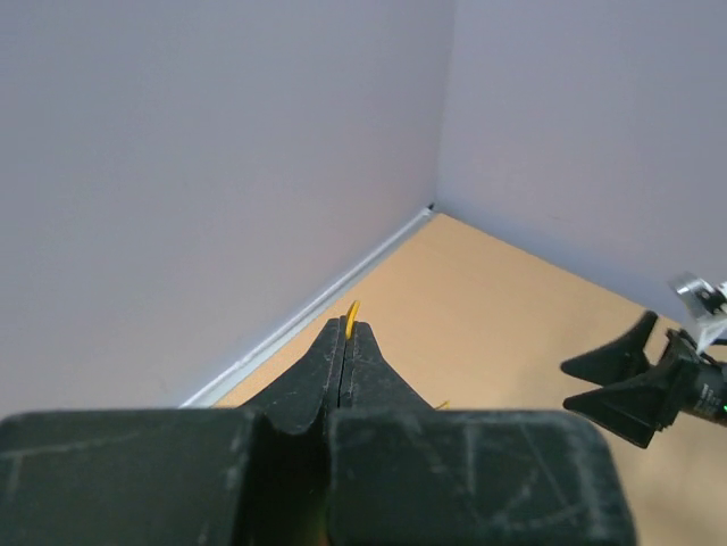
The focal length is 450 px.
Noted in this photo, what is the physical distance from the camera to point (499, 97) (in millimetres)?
767

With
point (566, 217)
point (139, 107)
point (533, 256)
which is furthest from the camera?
point (533, 256)

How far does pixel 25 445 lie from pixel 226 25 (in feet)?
1.646

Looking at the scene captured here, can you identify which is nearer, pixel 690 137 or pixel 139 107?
pixel 139 107

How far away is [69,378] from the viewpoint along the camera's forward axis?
49.9 centimetres

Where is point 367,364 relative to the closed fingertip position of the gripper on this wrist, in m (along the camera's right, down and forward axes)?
(0.006, 0.003, -0.049)

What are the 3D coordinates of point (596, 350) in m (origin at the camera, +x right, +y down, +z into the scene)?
(0.273, 0.085, 0.524)

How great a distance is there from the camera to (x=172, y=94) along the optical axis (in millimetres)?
433

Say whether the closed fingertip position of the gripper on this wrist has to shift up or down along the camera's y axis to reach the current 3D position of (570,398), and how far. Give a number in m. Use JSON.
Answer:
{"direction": "down", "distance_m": 0.107}

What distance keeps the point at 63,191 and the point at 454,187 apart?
0.728 metres

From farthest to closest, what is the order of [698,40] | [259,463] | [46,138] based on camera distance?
[698,40], [46,138], [259,463]

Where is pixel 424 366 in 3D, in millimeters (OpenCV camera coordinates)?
(92, 139, 709)

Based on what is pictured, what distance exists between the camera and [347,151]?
2.252 feet

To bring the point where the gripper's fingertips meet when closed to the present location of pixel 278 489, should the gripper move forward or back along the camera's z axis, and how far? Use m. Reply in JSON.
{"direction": "back", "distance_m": 0.100}

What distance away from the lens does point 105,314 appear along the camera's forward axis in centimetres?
49.5

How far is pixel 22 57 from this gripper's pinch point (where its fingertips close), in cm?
36.3

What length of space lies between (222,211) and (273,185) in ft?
0.271

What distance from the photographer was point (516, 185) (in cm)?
84.6

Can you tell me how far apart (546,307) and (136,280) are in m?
0.648

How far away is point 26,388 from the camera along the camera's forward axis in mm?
465

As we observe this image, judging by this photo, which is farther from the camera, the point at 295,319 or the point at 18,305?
the point at 295,319

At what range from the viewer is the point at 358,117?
666 millimetres

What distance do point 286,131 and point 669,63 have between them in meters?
0.515

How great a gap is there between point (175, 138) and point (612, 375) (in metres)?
0.554

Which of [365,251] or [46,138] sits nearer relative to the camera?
[46,138]

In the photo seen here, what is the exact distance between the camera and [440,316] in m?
0.777

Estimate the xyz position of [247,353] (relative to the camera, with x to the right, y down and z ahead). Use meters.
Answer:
(-0.197, 0.121, 0.730)
